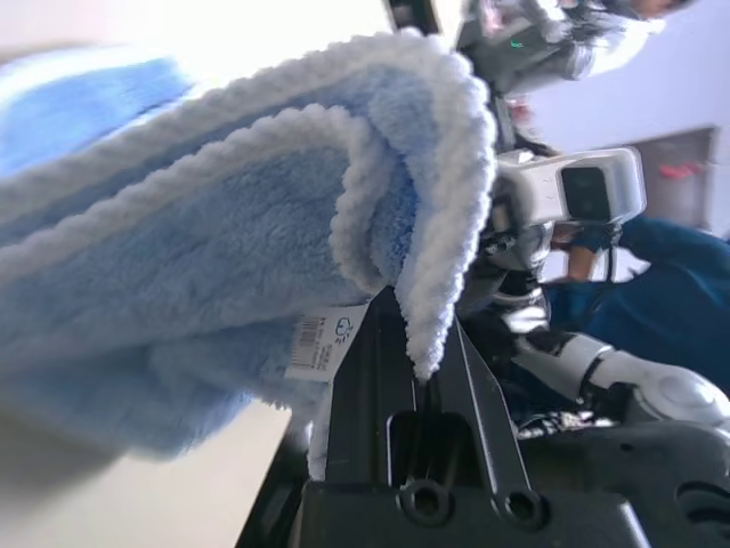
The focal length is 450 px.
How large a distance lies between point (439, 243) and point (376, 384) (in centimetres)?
3.0

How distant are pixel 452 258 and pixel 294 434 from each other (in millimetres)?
268

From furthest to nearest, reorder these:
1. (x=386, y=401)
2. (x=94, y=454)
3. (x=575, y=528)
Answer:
(x=94, y=454) > (x=386, y=401) > (x=575, y=528)

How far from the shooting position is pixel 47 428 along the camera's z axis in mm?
176

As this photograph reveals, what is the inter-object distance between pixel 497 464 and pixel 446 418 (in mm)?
12

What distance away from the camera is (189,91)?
24.6 centimetres

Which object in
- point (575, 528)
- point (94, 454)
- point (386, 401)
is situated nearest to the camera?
point (575, 528)

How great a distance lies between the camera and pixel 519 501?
6.5 cm

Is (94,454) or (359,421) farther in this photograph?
(94,454)

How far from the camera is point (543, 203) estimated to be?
1.181ft

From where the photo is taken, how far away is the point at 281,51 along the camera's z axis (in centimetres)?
33.1

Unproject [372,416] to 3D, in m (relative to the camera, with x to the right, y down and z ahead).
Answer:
(0.001, 0.025, 0.082)

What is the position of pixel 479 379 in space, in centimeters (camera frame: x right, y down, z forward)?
(2.2, 2.0, 8.8)

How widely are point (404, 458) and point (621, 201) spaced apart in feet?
1.02

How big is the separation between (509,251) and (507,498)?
34.7 cm

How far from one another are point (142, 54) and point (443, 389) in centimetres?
23.0

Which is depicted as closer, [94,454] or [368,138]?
[368,138]

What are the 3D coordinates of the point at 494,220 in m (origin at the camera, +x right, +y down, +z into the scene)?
(0.108, -0.047, 0.376)

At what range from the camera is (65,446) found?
0.18 meters

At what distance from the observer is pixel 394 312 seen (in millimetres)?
103

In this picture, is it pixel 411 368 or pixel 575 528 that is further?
pixel 411 368

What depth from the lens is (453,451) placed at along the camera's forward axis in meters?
0.08

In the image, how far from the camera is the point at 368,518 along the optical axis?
0.199 feet
